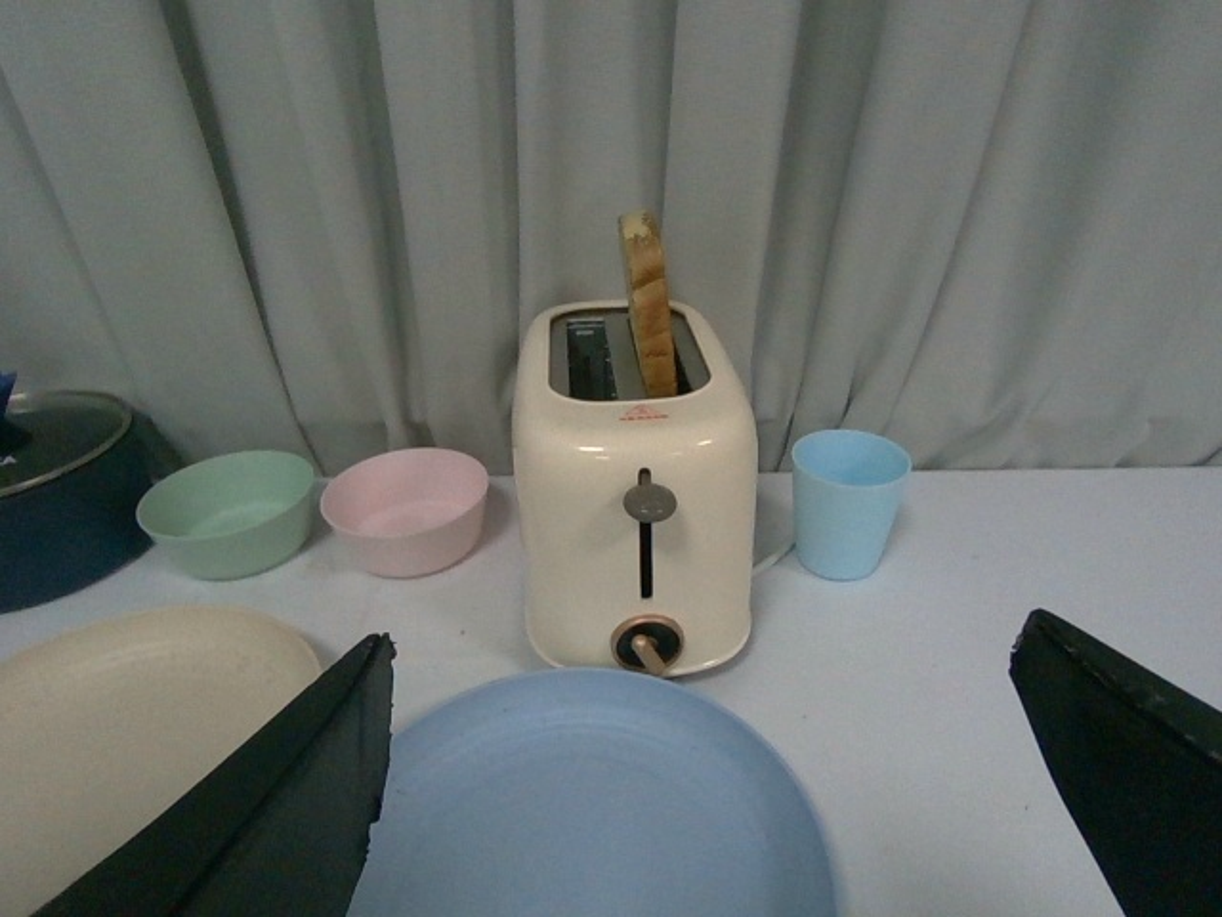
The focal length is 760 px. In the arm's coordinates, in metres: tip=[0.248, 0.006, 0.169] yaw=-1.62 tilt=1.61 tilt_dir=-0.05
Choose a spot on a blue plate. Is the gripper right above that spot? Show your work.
Blue plate: pixel (566, 791)
Spot straight below the gripper: below the picture
Gap right in the picture ≈ -0.038 m
Gap up in the picture ≈ 0.174 m
Picture right, in the arm's axes = (cos(yaw), sin(yaw)) = (cos(-1.62), sin(-1.62)) = (-0.049, -0.999)
Picture up, in the arm's axes = (-sin(yaw), cos(yaw)) = (0.999, -0.049)
Move = gap right · picture right + gap up · picture up = -0.038 · (-0.049, -0.999) + 0.174 · (0.999, -0.049) = (0.176, 0.029) m
New position = tip + move = (0.248, 0.006) + (0.176, 0.029) = (0.424, 0.035) m
Distance to move = √(0.176² + 0.029²) = 0.178 m
Lined up (within 0.02 m)? 0.178 ≥ 0.02, so no
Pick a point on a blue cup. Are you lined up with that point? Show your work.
Blue cup: pixel (846, 543)
Spot straight below the gripper: below the picture
Gap right in the picture ≈ 0.139 m
Gap up in the picture ≈ 0.336 m
Picture right, in the arm's axes = (cos(yaw), sin(yaw)) = (cos(-1.62), sin(-1.62)) = (-0.049, -0.999)
Picture up, in the arm's axes = (-sin(yaw), cos(yaw)) = (0.999, -0.049)
Move = gap right · picture right + gap up · picture up = 0.139 · (-0.049, -0.999) + 0.336 · (0.999, -0.049) = (0.329, -0.155) m
New position = tip + move = (0.248, 0.006) + (0.329, -0.155) = (0.577, -0.149) m
Distance to move = √(0.329² + (-0.155)²) = 0.364 m
Lined up (within 0.02 m)? 0.364 ≥ 0.02, so no
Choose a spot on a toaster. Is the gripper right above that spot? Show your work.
Toaster: pixel (634, 482)
Spot straight below the gripper: below the picture
Gap right in the picture ≈ -0.001 m
Gap up in the picture ≈ 0.240 m
Picture right, in the arm's axes = (cos(yaw), sin(yaw)) = (cos(-1.62), sin(-1.62)) = (-0.049, -0.999)
Picture up, in the arm's axes = (-sin(yaw), cos(yaw)) = (0.999, -0.049)
Move = gap right · picture right + gap up · picture up = -0.001 · (-0.049, -0.999) + 0.240 · (0.999, -0.049) = (0.240, -0.011) m
New position = tip + move = (0.248, 0.006) + (0.240, -0.011) = (0.488, -0.005) m
Distance to move = √(0.240² + (-0.011)²) = 0.240 m
Lined up (within 0.02 m)? 0.240 ≥ 0.02, so no
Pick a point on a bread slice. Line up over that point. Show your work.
Bread slice: pixel (638, 228)
Spot straight below the gripper: below the picture
Gap right in the picture ≈ 0.006 m
Gap up in the picture ≈ 0.344 m
Picture right, in the arm's axes = (cos(yaw), sin(yaw)) = (cos(-1.62), sin(-1.62)) = (-0.049, -0.999)
Picture up, in the arm's axes = (-sin(yaw), cos(yaw)) = (0.999, -0.049)
Move = gap right · picture right + gap up · picture up = 0.006 · (-0.049, -0.999) + 0.344 · (0.999, -0.049) = (0.343, -0.023) m
New position = tip + move = (0.248, 0.006) + (0.343, -0.023) = (0.591, -0.017) m
Distance to move = √(0.343² + (-0.023)²) = 0.344 m
Lined up already (within 0.02 m)? 0.344 ≥ 0.02, so no
